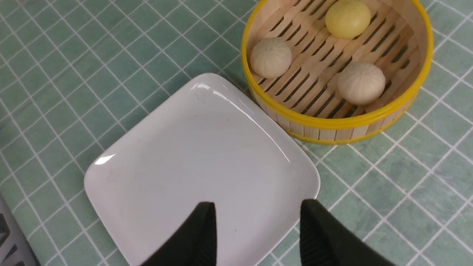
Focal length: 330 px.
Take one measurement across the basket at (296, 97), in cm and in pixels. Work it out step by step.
Real size ≈ 20.7 cm
Edge pixels: (244, 72), (428, 72)
Size in pixels = 428 - 244 = 184 px
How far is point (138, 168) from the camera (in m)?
0.46
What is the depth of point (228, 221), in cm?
40.9
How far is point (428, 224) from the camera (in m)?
0.38
